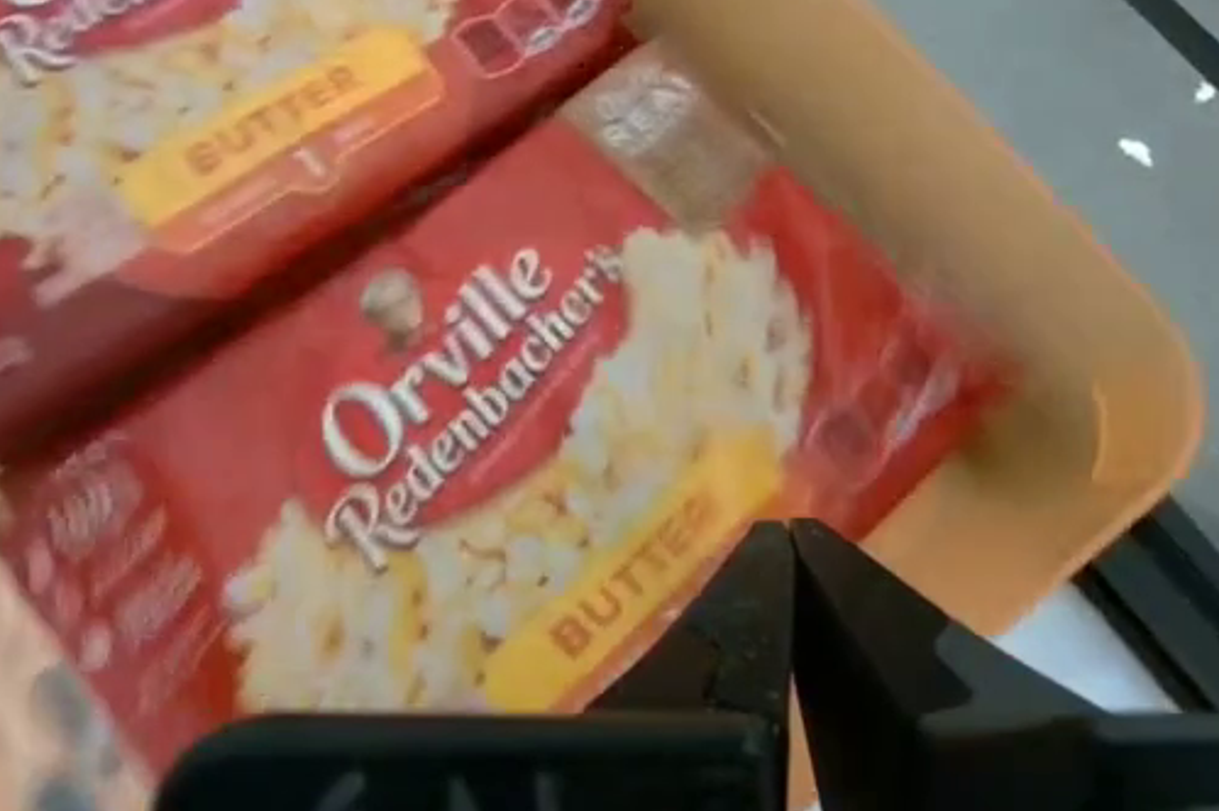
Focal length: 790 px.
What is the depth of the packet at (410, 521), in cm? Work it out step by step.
Actual size ≈ 15.6 cm
Opposite edges: (116, 719), (848, 227)
Size in the image = √((848 - 116)² + (719 - 227)²) = 882 px
Distance from the camera = focal length × actual size / size in the image = 790 × 15.6 / 882 = 14.0 cm
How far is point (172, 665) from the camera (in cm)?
13.1
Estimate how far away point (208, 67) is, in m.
0.149
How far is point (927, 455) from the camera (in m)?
0.152
